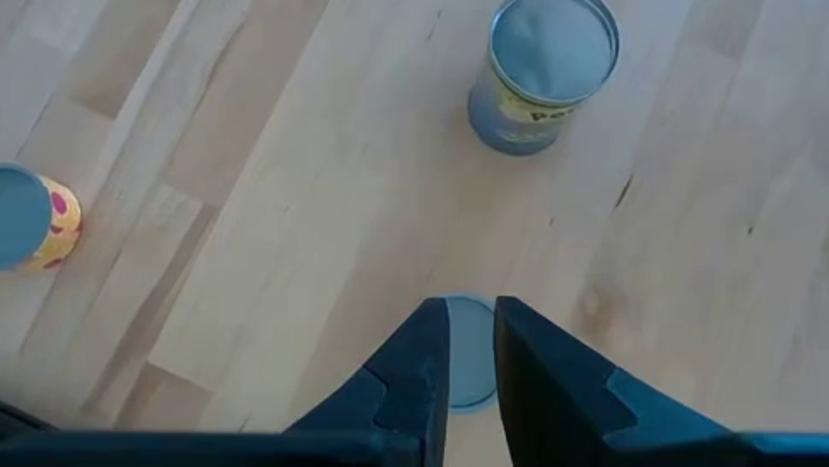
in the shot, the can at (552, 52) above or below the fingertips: Above
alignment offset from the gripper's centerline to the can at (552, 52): Right by 6.0 cm and up by 4.3 cm
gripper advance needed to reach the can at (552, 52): 20.1 cm
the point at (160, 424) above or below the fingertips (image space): Below
